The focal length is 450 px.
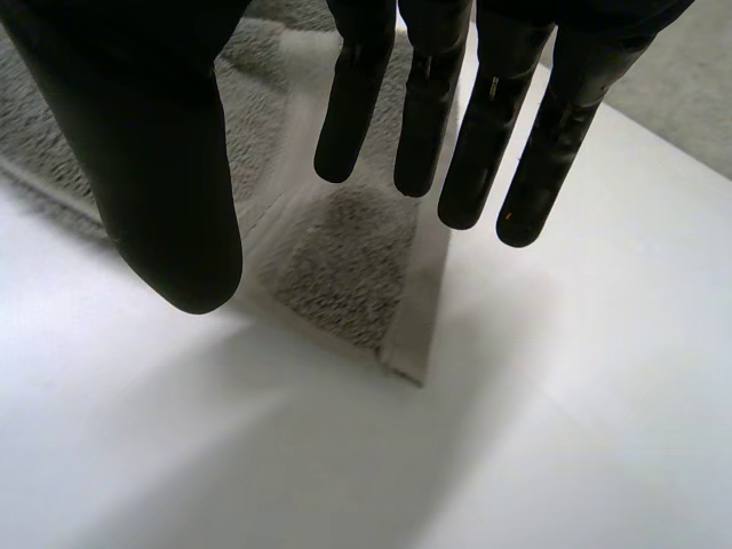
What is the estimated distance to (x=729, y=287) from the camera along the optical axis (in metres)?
0.42

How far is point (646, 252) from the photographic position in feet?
1.41

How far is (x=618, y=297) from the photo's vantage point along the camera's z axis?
1.269ft

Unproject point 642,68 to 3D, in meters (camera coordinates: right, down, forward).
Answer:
(0.355, -0.257, 0.565)

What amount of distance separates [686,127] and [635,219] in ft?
0.67

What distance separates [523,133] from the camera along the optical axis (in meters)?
0.49

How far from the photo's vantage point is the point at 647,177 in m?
0.51

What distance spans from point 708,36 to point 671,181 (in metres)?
0.17

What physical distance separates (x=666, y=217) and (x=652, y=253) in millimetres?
68

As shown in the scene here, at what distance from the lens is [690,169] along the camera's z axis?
0.54 metres

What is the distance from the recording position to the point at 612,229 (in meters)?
0.44

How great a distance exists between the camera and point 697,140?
1.811 ft

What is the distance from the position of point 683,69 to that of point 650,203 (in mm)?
198

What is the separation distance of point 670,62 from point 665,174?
14.6 centimetres

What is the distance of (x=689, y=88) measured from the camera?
0.54 meters

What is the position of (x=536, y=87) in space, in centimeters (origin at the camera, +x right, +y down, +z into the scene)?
(22.5, -23.5, 57.5)

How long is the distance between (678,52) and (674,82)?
3.4 centimetres

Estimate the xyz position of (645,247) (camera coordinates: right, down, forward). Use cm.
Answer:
(27.4, -2.2, 43.2)
